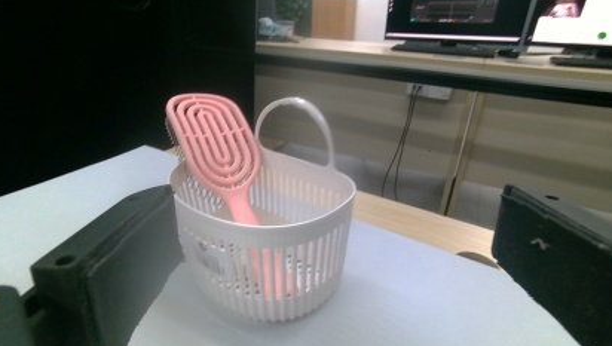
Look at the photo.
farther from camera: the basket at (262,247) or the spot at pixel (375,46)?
spot at pixel (375,46)
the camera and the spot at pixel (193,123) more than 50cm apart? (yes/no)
no
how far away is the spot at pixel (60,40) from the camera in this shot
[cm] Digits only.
99.3
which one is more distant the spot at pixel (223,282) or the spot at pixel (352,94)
spot at pixel (352,94)
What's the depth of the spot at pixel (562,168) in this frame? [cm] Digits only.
117.1
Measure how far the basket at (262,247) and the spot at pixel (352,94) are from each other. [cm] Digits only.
137.1
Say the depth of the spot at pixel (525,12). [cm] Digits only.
132.8
